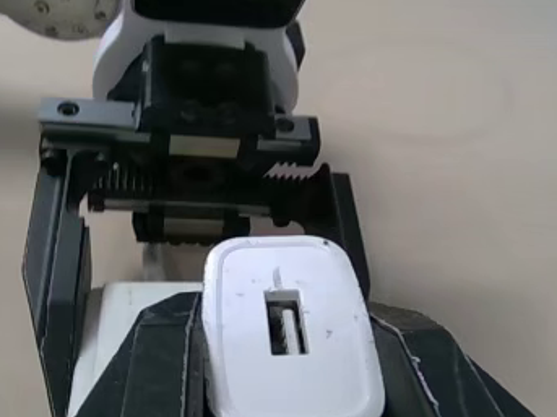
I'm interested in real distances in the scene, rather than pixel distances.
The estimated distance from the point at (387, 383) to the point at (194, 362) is 2.4 centimeters.
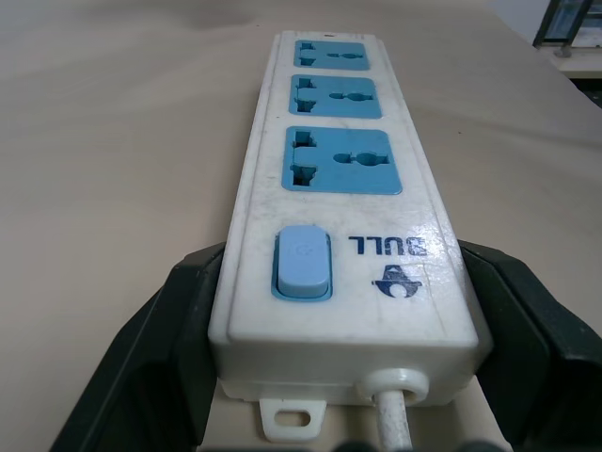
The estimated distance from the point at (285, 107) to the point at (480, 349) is 9.8 centimeters.
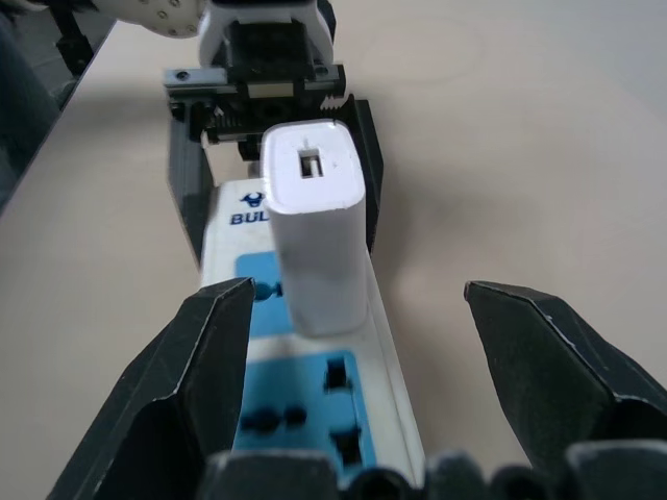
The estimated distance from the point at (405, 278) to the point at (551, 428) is 10.6 centimeters.
